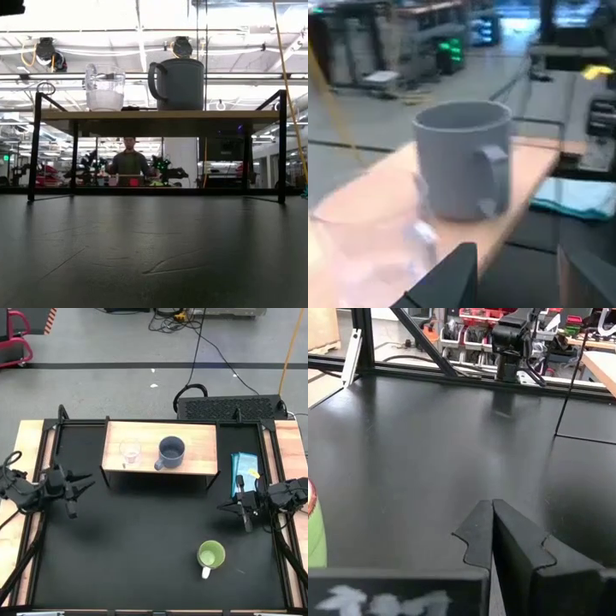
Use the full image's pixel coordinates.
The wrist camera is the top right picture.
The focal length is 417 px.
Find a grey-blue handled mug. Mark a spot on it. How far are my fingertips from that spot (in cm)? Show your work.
Where the fingertips would meet: at (519, 264), depth: about 11.0 cm
Grey-blue handled mug: at (464, 159), depth: about 33.7 cm
Forward = object depth - fingertip depth = 33.7 - 11.0 = 22.7 cm
Right of the fingertips: about -2.4 cm
Down from the fingertips: about -4.5 cm
Distance = sqrt(forward^2 + right^2 + down^2) = sqrt(22.7^2 + (-2.4)^2 + (-4.5)^2) = 23.3 cm
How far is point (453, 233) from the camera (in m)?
0.37
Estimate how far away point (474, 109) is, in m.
0.39
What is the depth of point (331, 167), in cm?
290.5
